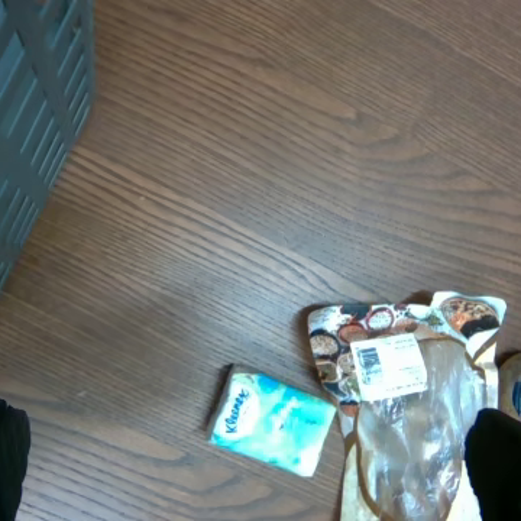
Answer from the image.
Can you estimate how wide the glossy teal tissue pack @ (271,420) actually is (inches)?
2.0 inches
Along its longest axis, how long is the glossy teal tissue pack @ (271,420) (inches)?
3.0 inches
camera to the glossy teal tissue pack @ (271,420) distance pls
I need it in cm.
30.9 centimetres
